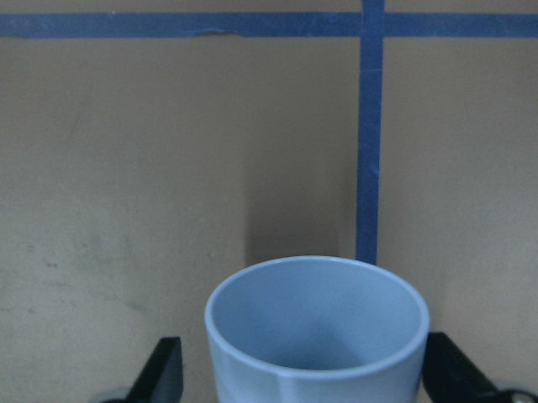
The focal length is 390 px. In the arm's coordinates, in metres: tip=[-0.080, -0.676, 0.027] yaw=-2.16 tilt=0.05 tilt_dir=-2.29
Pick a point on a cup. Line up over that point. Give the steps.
Cup: pixel (307, 329)
Where the gripper would land: (296, 330)
Error right in the image ≈ 0.004 m
Error up in the image ≈ 0.001 m
Image right, in the arm's axes = (cos(yaw), sin(yaw)) = (cos(-2.16), sin(-2.16)) = (-0.556, -0.831)
Image up, in the arm's axes = (-sin(yaw), cos(yaw)) = (0.831, -0.556)
Move = error right × image right + error up × image up = 0.004 × (-0.556, -0.831) + 0.001 × (0.831, -0.556) = (-0.001, -0.004) m
Goal = tip + move = (-0.080, -0.676) + (-0.001, -0.004) = (-0.081, -0.680) m
Length of the move = √((-0.001)² + (-0.004)²) = 0.004 m
Lined up already (within 0.02 m)? 0.004 < 0.02, so yes
